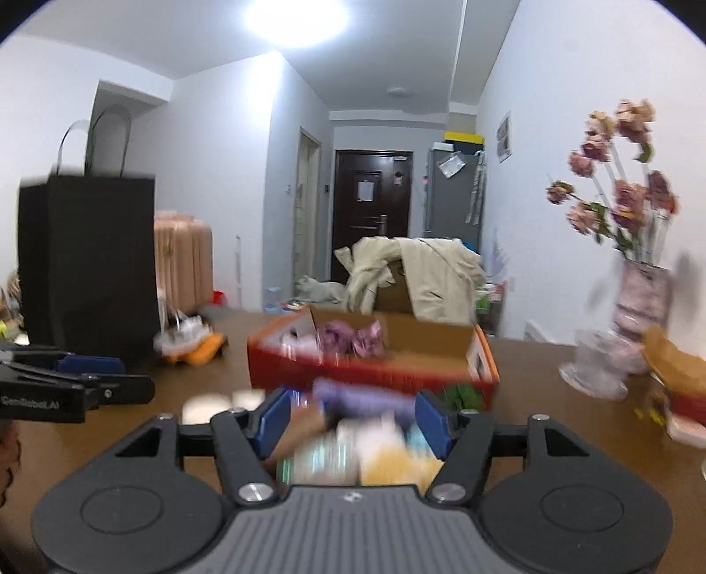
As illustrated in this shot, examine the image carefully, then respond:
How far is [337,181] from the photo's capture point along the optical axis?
4.61 metres

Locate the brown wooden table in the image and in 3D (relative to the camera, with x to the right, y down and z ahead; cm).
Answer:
(542, 386), at (32.0, 11.6, 48.9)

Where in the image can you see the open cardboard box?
(481, 357)

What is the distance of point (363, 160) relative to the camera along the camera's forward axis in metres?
4.44

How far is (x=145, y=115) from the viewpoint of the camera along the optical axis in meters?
2.62

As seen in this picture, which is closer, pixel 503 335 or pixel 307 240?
pixel 503 335

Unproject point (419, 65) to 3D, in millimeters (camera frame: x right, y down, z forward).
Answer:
(633, -2523, 2513)

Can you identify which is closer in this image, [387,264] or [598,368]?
[598,368]

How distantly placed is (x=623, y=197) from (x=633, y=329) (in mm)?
269

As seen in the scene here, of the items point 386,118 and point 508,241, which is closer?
point 508,241

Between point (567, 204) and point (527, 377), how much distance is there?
946mm

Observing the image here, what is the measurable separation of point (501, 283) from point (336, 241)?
3.18m

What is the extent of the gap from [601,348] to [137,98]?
13.334ft

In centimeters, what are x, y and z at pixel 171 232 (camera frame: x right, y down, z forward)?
(-40.6, -18.8, 62.4)

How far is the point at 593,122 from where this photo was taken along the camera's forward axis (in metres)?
0.46

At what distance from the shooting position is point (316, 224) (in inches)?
167.59

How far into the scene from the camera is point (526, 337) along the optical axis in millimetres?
1476

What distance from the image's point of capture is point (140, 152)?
2.75 meters

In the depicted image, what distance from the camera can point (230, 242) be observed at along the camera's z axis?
9.439 ft
